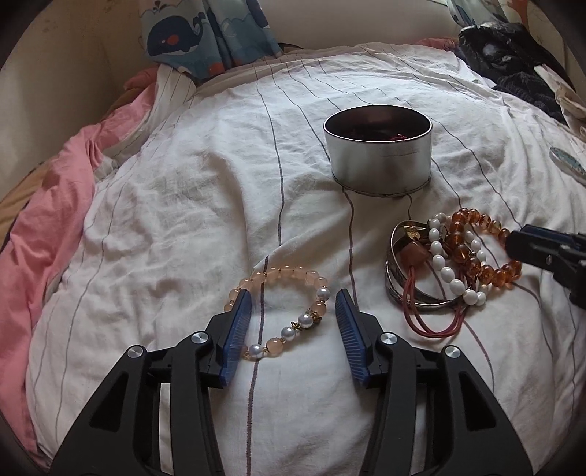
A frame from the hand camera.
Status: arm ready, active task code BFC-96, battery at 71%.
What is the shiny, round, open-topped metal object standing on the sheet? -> It is a silver-coloured metal container, like a cup or tin.
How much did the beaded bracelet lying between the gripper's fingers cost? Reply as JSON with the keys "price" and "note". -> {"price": null, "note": "The price can't be told from the photo."}
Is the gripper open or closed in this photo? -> The gripper is open, with a gap between its fingers.
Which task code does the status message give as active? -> The active task code is BFC-96.
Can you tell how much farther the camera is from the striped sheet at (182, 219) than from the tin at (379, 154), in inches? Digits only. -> 1.7
